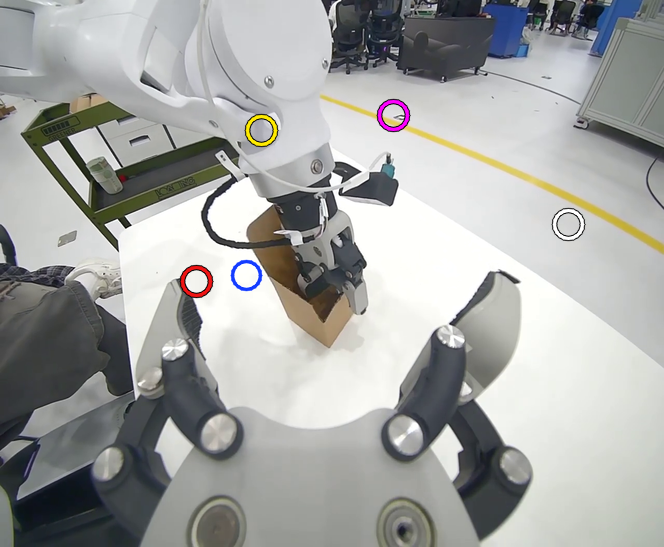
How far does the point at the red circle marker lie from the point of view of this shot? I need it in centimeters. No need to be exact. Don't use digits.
Forty-five centimetres
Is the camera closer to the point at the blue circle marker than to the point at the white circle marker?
Yes
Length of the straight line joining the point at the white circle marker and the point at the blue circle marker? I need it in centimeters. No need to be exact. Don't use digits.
One hundred seventy-five centimetres
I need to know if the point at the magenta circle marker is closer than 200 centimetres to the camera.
No
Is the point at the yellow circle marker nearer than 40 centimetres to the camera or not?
Yes
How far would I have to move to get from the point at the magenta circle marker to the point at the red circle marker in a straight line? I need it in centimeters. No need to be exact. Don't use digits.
Two hundred seventy-one centimetres
